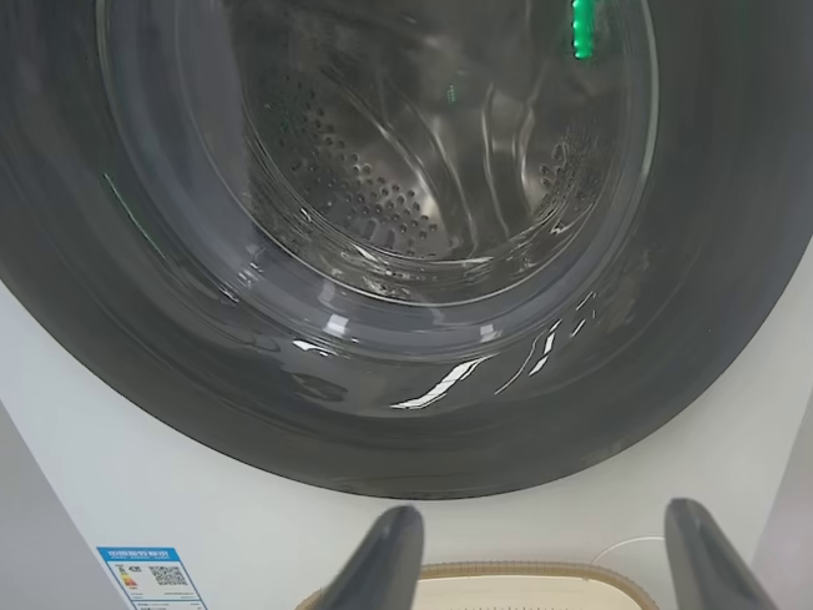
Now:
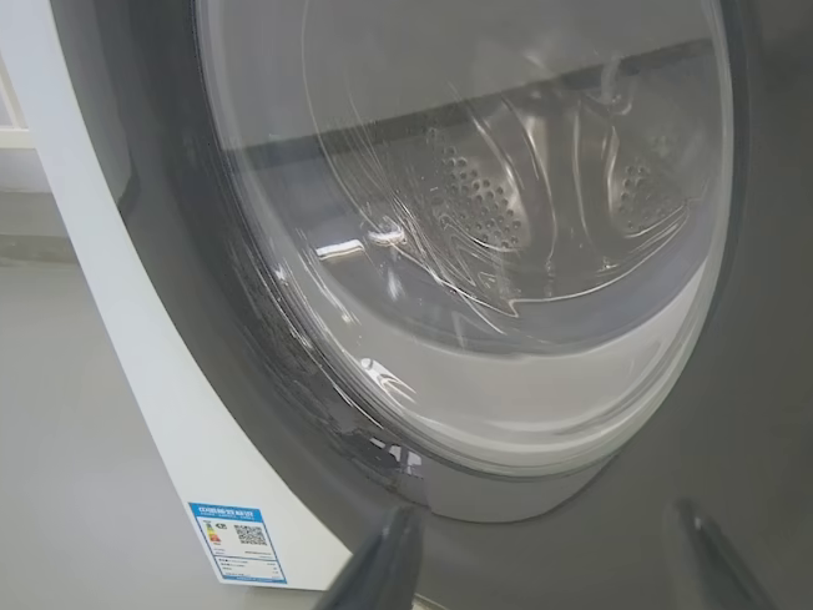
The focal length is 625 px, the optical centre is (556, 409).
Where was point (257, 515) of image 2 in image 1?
[173, 554]
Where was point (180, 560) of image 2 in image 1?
[98, 609]
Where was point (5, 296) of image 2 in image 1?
out of view
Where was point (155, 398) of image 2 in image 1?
[45, 438]
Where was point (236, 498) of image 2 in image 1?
[147, 537]
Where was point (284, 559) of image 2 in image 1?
[208, 598]
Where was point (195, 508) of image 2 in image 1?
[104, 552]
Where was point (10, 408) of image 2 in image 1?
out of view
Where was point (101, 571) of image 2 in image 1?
out of view
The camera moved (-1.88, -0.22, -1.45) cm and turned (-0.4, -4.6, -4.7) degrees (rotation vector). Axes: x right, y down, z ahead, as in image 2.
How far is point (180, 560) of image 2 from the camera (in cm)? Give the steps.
Match in image 1: (98, 609)
Lens distortion: too large to triangulate
Depth by eye ≈ 66.1 cm
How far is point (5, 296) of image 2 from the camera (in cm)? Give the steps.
Match in image 1: out of view, so can't triangulate
Depth by eye ≈ 108.7 cm
